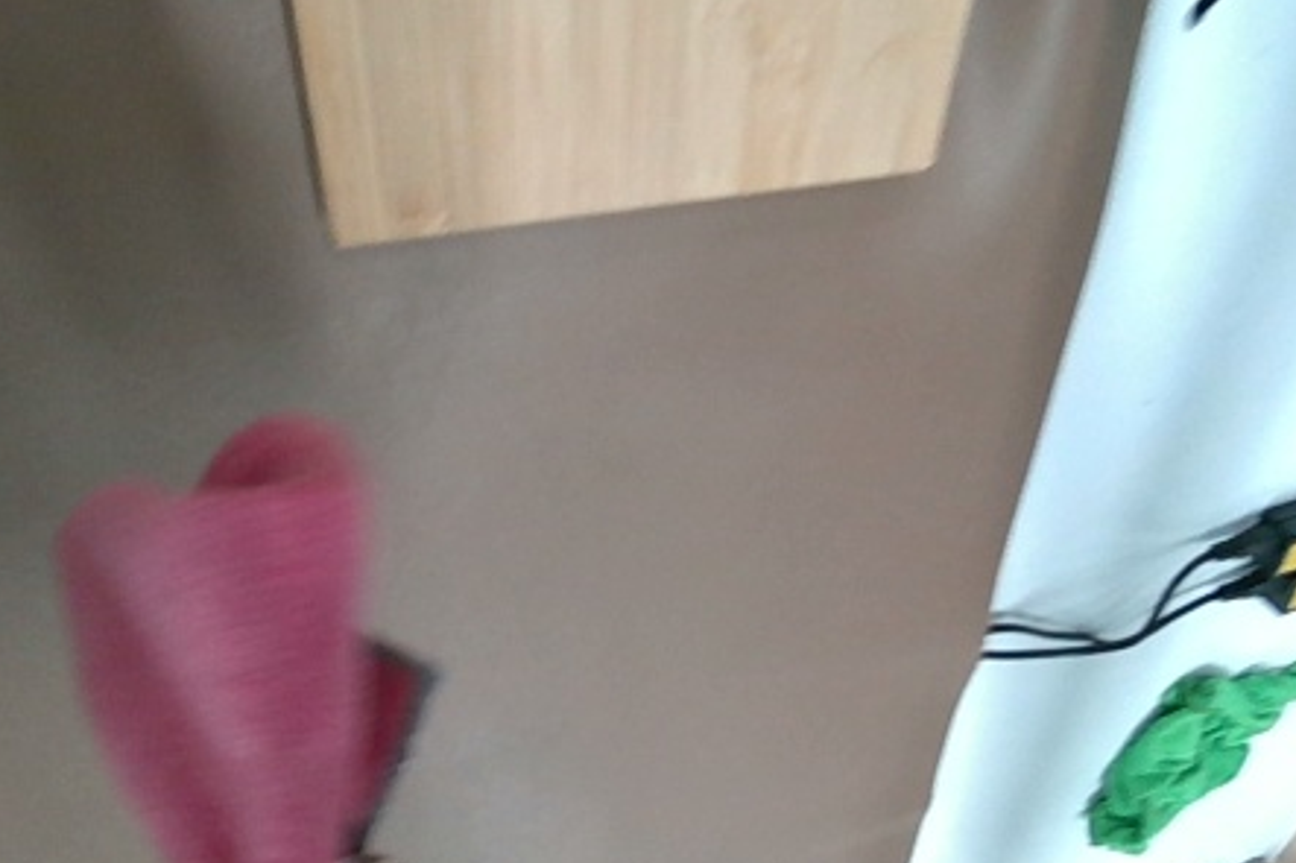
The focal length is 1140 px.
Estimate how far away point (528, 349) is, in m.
0.457
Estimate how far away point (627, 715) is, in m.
0.642
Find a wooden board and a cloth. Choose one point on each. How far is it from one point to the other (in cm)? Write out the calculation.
Wooden board: at (554, 19), depth ≈ 37.0 cm
Cloth: at (1192, 747), depth ≈ 92.9 cm
Gap in the image plane ≈ 58.1 cm
Depth gap = 92.9 - 37.0 = 55.9 cm
Total distance = sqrt(gap in the image plane^2 + depth gap^2) = sqrt(58.1^2 + 55.9^2) = 80.6 cm
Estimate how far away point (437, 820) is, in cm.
63.7
